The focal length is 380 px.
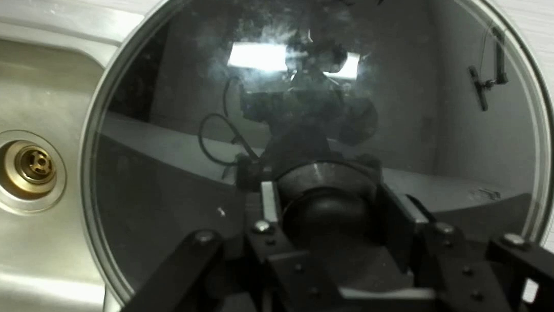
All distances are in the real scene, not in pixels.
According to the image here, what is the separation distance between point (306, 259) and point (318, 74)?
0.110 metres

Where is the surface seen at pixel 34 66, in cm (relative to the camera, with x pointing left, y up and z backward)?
(29.0, 10.8, -43.8)

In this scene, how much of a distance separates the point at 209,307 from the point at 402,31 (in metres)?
0.153

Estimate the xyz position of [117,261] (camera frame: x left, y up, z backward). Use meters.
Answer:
(0.090, -0.059, -0.206)

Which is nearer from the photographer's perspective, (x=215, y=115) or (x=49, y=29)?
(x=215, y=115)

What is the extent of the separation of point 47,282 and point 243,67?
0.489m

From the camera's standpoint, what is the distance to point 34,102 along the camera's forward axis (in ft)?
1.506

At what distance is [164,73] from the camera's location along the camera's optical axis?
0.191 meters

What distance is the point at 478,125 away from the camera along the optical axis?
198 mm

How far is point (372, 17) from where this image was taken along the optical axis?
0.602ft

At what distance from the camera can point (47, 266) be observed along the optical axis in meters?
0.507

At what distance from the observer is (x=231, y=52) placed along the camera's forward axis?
185 mm

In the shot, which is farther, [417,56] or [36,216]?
[36,216]

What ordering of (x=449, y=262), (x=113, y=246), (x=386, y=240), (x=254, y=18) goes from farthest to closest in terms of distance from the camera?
(x=113, y=246) > (x=254, y=18) > (x=386, y=240) > (x=449, y=262)

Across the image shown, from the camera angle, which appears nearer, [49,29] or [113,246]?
[113,246]

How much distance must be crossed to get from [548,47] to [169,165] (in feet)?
0.971

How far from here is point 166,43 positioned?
188mm

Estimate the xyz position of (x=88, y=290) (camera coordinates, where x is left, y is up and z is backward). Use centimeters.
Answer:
(26.0, -18.6, -50.3)

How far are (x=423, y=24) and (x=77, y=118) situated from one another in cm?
42.8

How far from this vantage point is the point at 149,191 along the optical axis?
201mm

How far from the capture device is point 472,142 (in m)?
0.200

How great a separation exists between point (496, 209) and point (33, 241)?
557 millimetres

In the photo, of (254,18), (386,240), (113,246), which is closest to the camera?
(386,240)
